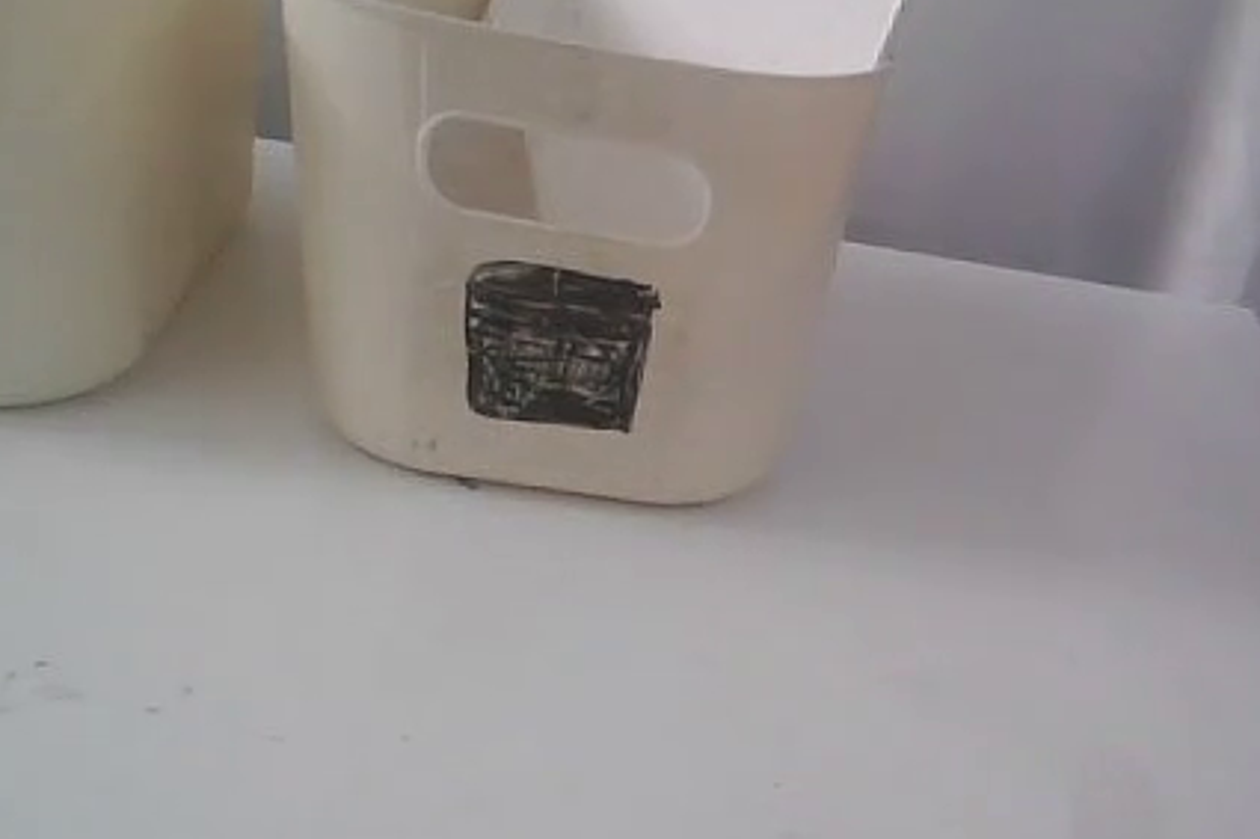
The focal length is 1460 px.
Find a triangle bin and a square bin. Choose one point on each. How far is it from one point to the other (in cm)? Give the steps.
Triangle bin: at (1, 194), depth ≈ 41.6 cm
Square bin: at (585, 271), depth ≈ 41.8 cm
Gap across the image ≈ 16.5 cm
Depth gap = 41.8 - 41.6 = 0.2 cm
Distance = √(gap across the image² + depth gap²) = √(16.5² + 0.2²) = 16.5 cm
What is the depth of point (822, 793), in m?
0.39
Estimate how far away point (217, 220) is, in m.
0.58
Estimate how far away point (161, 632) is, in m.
0.40
